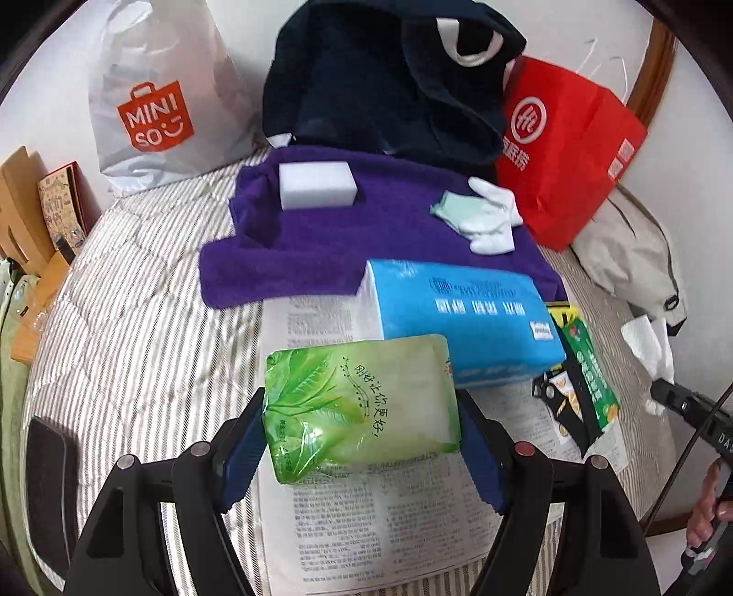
The actual distance between the navy bag at (389, 78) and the blue tissue box at (462, 316) is close to 0.37 metres.
From the look of it, the green tissue pack at (359, 403) is 0.10 metres from the camera.
The depth of the newspaper at (389, 527) is 0.14 metres.
The z-distance from the camera to the blue tissue box at (462, 316) is 0.18 metres.
